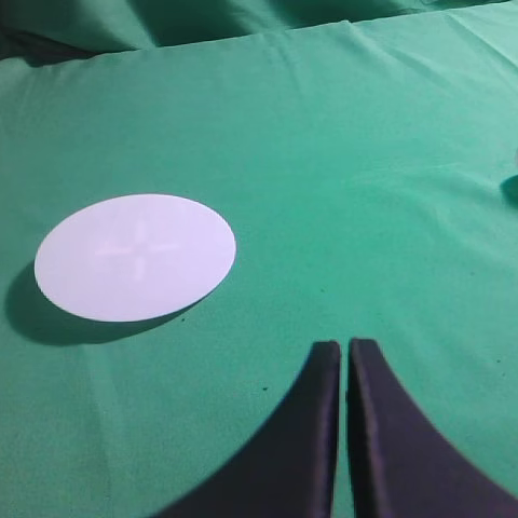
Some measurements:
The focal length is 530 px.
<question>side-to-side offset of the flat white plate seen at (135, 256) from fingertips
I need it in centimeters. No need to be exact. Use signs: + is left.</question>
<answer>13</answer>
<question>Determine the axial distance between the fingertips and the flat white plate. I need it in centimeters. No need to be exact.</question>
<answer>21</answer>
